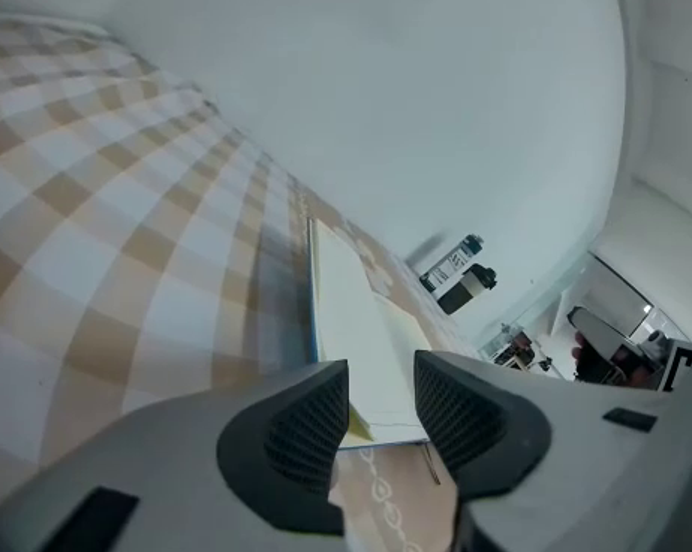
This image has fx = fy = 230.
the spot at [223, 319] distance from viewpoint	6.1 in.
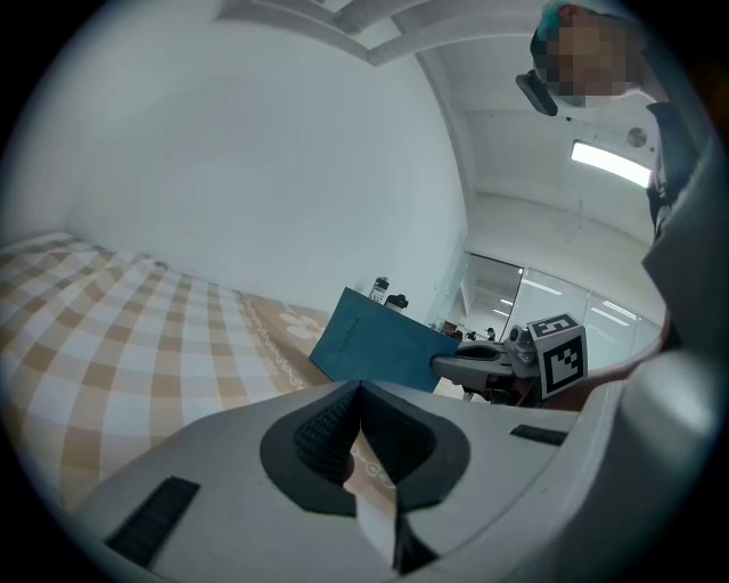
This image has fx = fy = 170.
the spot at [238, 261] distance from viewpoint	17.0 in.
